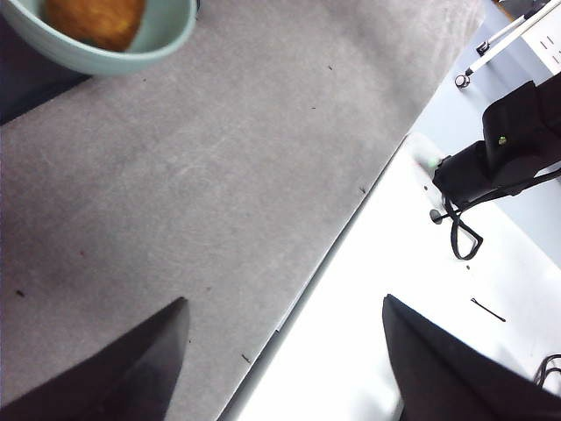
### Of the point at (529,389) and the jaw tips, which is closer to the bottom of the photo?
the point at (529,389)

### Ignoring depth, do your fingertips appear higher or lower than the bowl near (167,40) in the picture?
lower

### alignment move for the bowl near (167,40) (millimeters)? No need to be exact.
87 mm left and 85 mm up

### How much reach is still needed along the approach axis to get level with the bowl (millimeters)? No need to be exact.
208 mm

